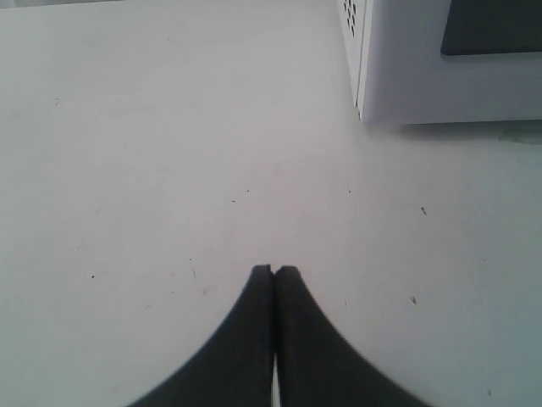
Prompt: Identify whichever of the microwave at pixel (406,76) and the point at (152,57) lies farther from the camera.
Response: the point at (152,57)

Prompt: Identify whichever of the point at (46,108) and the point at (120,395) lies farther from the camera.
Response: the point at (46,108)

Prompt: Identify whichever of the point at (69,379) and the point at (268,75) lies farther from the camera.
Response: the point at (268,75)

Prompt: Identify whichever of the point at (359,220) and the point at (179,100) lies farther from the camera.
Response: the point at (179,100)

